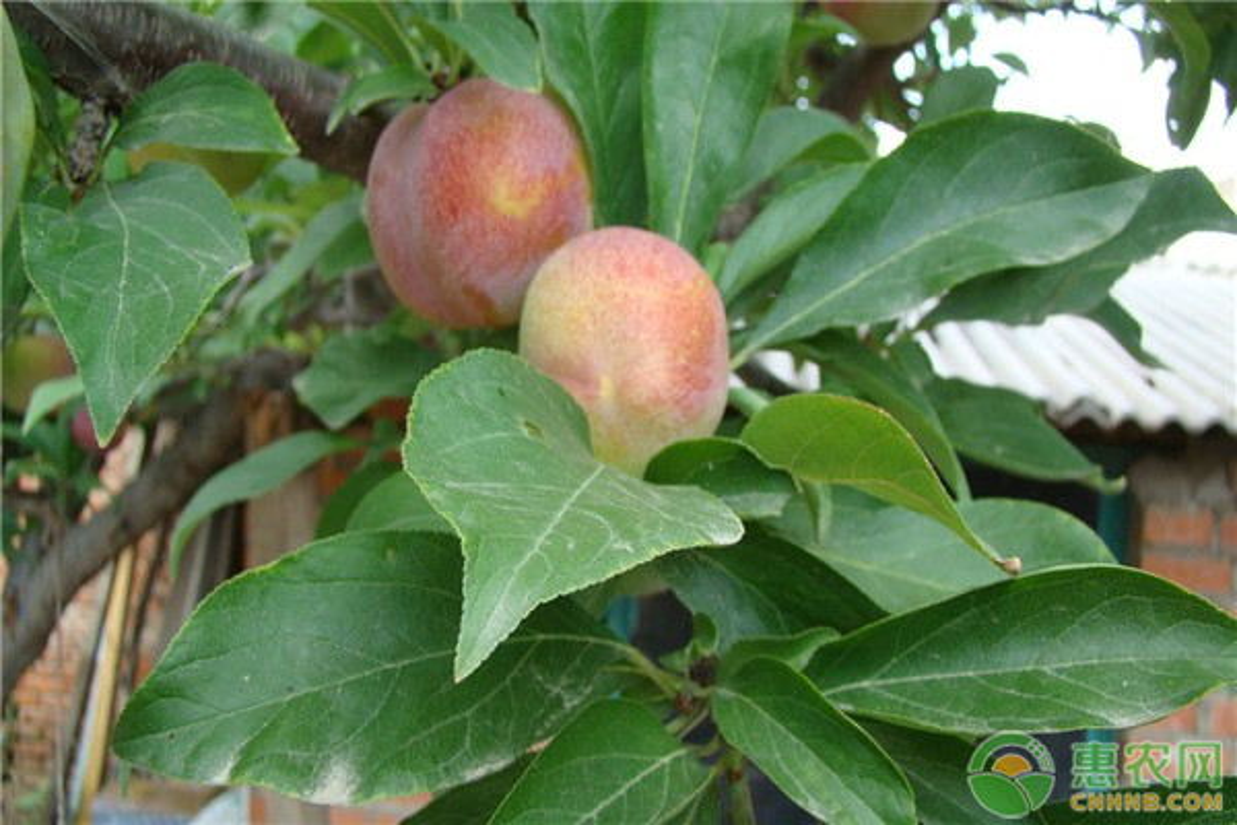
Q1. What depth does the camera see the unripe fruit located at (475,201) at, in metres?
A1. 0.421

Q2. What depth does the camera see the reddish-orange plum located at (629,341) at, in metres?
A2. 0.389

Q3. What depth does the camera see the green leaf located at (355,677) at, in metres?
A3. 0.346

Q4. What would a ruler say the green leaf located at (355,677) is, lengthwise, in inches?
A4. 3.6

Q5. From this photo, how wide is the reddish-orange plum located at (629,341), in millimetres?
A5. 49

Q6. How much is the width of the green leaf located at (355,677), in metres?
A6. 0.050

